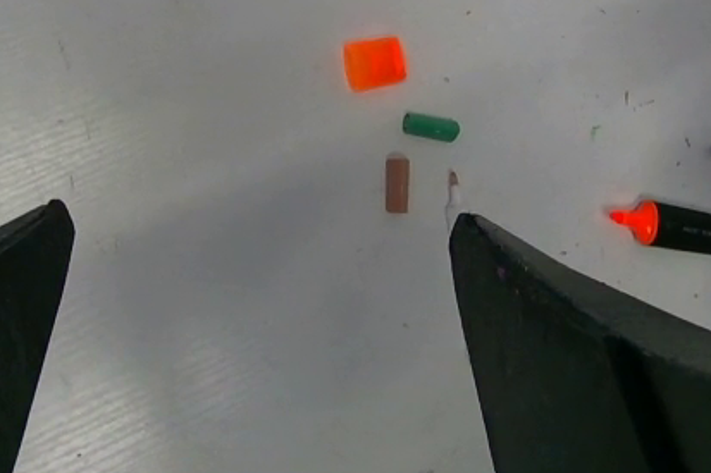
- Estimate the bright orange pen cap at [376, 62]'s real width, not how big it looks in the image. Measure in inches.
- ~1.4 inches.
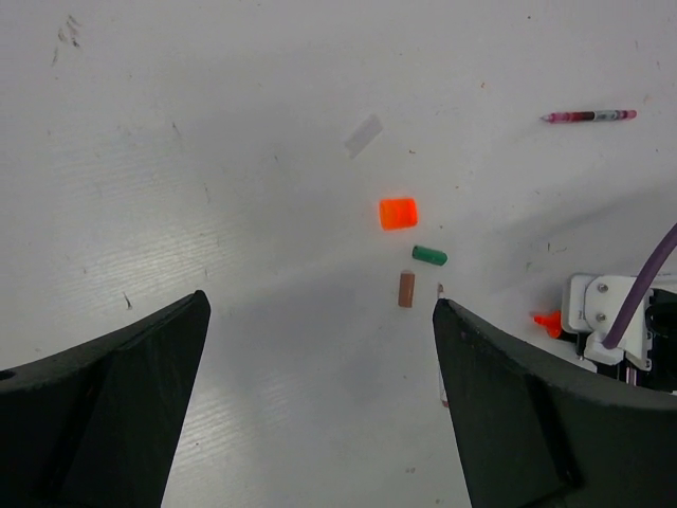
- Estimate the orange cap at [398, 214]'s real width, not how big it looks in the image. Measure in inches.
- ~1.3 inches.
